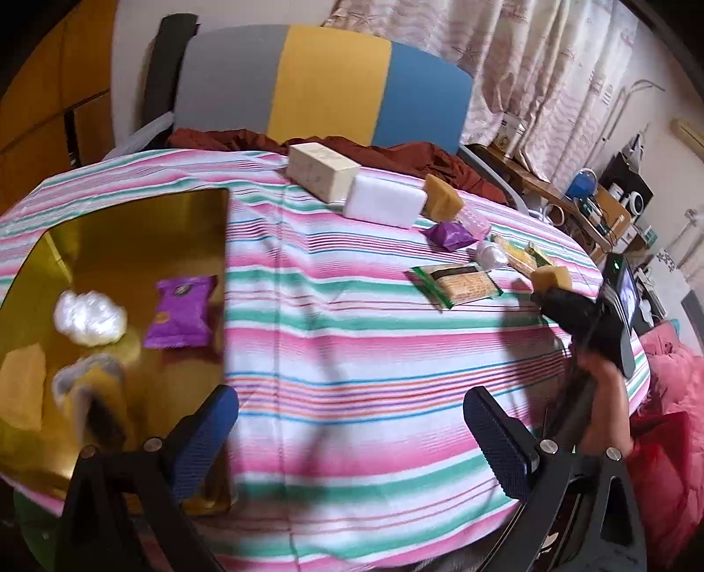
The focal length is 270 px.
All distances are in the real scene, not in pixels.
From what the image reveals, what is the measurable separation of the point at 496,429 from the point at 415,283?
21.9cm

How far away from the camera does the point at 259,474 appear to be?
5.43 inches

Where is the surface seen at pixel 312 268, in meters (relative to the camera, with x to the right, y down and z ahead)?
(-0.037, -0.039, 0.269)

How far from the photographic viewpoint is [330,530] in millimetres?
127

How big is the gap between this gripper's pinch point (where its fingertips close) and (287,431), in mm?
69

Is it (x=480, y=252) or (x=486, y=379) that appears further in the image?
(x=480, y=252)

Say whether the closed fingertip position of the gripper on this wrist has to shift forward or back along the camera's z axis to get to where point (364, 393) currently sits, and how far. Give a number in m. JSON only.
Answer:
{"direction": "forward", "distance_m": 0.063}

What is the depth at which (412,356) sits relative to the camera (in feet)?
0.737

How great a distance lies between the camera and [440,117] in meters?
0.833

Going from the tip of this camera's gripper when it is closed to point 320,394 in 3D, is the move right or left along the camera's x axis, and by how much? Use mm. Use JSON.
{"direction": "left", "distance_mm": 21}

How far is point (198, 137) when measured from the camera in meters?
0.428

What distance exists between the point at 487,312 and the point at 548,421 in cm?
14.5

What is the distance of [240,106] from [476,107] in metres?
1.048

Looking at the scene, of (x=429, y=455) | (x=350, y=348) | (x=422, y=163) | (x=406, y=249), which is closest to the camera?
(x=429, y=455)

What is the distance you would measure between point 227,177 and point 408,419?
0.391 meters

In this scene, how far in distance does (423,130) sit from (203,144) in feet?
2.668

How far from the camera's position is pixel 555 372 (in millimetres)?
256

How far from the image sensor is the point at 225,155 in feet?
1.254

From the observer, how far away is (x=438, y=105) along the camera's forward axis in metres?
0.797

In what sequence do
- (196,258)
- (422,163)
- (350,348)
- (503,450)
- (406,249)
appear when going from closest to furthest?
(503,450) < (350,348) < (196,258) < (406,249) < (422,163)

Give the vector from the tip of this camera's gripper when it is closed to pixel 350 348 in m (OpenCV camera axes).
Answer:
(0.001, -0.002, 0.084)

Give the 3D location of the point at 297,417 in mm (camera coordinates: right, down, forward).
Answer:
(-36, 74, 170)

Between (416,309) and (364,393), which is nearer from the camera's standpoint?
(364,393)

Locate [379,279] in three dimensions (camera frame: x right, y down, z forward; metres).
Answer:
(0.030, -0.029, 0.274)

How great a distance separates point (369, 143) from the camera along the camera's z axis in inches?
34.21

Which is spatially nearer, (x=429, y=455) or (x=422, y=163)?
(x=429, y=455)

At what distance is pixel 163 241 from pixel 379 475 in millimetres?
308
